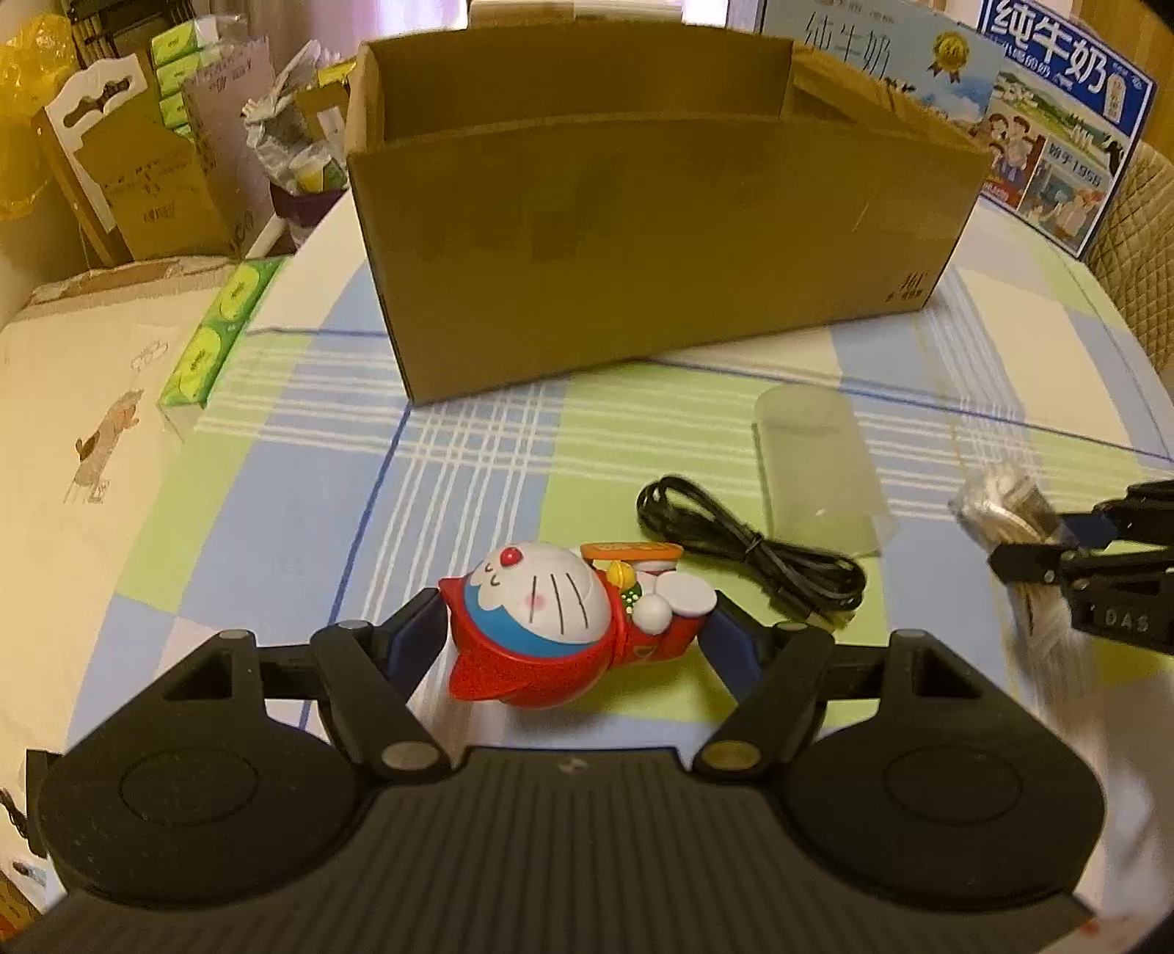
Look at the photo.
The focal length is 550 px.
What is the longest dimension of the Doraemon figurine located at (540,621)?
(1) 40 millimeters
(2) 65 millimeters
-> (2) 65 millimeters
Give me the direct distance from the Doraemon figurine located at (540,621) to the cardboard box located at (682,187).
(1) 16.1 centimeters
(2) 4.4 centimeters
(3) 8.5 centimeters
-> (1) 16.1 centimeters
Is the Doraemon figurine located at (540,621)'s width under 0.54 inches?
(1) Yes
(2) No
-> (2) No
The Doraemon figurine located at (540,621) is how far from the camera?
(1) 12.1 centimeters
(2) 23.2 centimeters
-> (1) 12.1 centimeters
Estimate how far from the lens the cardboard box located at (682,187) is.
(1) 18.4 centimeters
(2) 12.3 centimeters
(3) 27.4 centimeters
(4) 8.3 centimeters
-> (1) 18.4 centimeters
